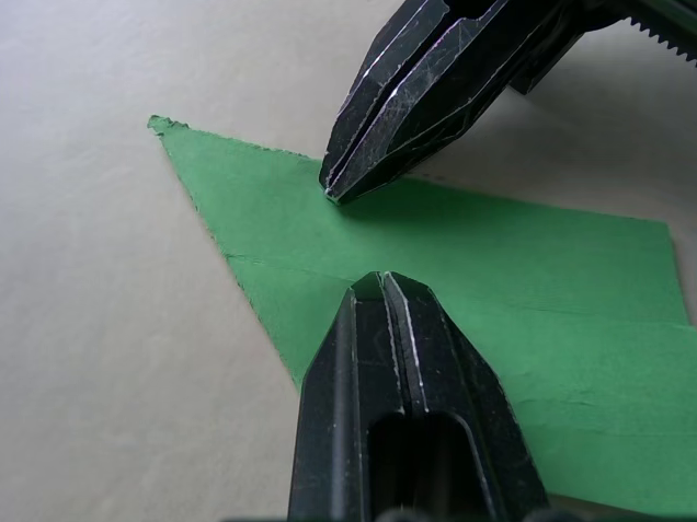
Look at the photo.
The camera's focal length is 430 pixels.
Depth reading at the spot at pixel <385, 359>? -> 6.4 cm
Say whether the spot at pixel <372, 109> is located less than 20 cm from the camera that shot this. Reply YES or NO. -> YES
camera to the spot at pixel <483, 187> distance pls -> 12.2 cm
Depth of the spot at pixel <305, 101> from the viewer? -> 13.0 cm
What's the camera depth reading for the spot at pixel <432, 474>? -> 5.9 cm
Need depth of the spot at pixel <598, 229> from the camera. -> 11.8 cm
